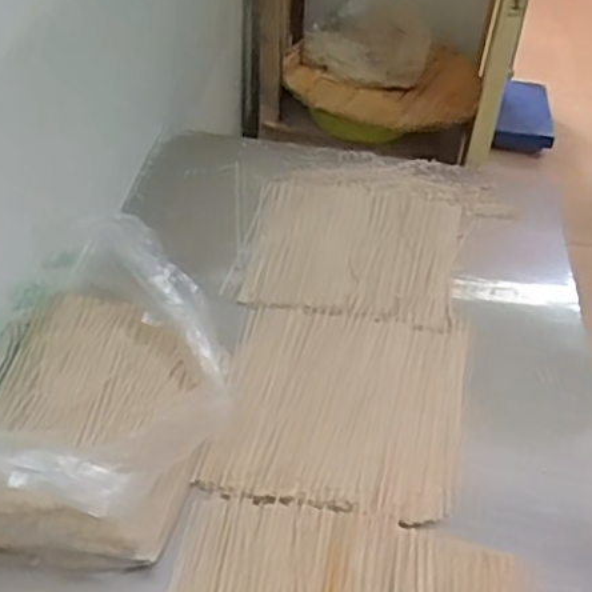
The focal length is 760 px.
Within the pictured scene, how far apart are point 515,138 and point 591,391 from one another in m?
1.107

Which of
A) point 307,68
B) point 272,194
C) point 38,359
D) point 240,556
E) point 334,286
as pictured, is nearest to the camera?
point 240,556

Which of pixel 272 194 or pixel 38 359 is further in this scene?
pixel 272 194

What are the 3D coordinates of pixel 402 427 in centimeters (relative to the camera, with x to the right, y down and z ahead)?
(10.8, 13.4, 77.4)

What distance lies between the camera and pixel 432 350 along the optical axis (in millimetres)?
861

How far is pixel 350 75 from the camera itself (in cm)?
177.9

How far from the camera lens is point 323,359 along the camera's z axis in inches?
32.09

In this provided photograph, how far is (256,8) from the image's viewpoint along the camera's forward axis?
5.528ft

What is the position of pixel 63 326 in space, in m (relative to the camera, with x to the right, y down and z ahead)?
(-0.230, 0.029, 0.771)

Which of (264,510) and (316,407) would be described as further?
(316,407)

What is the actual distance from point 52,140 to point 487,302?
1028 millimetres

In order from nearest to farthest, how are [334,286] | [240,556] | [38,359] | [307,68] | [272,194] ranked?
1. [240,556]
2. [38,359]
3. [334,286]
4. [272,194]
5. [307,68]

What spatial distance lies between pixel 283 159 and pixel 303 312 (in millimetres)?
332

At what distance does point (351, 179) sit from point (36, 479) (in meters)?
0.702

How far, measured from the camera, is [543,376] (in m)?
1.910

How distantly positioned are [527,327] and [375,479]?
47.20 inches

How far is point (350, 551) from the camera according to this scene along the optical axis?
0.667 metres

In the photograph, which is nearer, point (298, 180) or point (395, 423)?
point (395, 423)

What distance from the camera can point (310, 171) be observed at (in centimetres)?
110.4

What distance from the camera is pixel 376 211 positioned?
1022 millimetres

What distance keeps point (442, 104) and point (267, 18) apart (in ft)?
1.456

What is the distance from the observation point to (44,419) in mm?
689

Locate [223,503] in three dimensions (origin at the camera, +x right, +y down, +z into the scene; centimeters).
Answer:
(-6.6, 19.0, 70.6)
